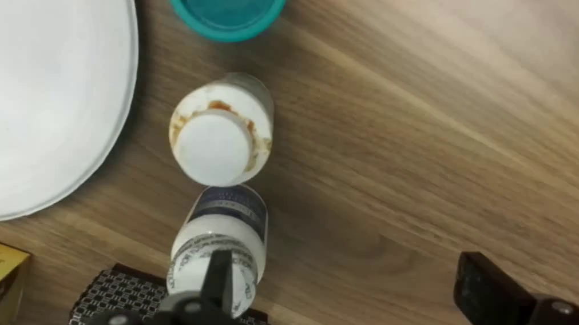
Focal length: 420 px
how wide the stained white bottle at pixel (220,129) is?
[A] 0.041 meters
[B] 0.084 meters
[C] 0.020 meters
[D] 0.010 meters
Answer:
A
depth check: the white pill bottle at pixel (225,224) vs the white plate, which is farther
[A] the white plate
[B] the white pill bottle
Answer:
A
